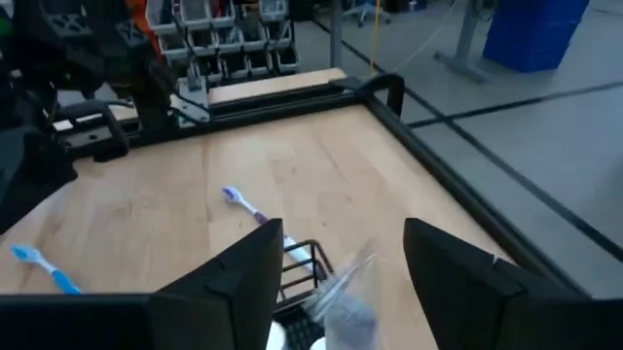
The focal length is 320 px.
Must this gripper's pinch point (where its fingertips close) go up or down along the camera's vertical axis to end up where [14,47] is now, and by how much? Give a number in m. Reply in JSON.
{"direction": "up", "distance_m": 0.141}

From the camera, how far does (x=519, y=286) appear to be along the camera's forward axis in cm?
6.1

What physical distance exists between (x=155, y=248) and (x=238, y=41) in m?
1.847

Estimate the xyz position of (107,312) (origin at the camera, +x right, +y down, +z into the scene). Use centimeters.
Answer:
(-2.3, 1.5, 3.5)

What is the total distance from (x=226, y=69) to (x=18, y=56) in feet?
5.961

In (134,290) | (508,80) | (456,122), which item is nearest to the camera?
(134,290)

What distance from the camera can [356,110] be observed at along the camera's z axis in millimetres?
580

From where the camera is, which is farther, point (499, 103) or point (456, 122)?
point (499, 103)

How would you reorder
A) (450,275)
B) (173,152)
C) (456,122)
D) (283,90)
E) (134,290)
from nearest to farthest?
(450,275), (134,290), (173,152), (283,90), (456,122)

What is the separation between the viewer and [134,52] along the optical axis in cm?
42.3

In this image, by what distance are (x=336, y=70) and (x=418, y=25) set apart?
364.5cm

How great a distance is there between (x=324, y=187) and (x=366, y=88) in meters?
0.251

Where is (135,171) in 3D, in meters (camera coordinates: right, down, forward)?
(-0.263, -0.008, 0.465)

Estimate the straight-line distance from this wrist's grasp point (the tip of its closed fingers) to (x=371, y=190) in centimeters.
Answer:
31.4

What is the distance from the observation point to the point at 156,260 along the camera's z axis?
0.343 metres

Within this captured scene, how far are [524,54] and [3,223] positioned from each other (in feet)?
10.654

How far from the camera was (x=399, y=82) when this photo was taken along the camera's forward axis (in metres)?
0.599

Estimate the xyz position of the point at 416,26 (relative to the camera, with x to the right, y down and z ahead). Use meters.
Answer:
(1.237, -1.805, 3.752)

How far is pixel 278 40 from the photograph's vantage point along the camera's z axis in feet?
6.565

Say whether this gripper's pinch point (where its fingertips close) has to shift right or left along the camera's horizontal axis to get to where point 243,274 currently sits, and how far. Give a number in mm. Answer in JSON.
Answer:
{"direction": "left", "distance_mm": 25}

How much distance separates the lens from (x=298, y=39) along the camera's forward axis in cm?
345.2

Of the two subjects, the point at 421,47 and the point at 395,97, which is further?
the point at 421,47

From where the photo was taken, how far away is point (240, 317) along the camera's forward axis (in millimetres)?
63

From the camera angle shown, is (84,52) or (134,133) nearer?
(84,52)

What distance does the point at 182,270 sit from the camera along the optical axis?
0.331m

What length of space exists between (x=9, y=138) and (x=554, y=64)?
3.491 meters

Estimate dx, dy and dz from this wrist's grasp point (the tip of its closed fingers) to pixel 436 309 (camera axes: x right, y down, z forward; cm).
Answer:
(2.2, 1.7, -2.6)
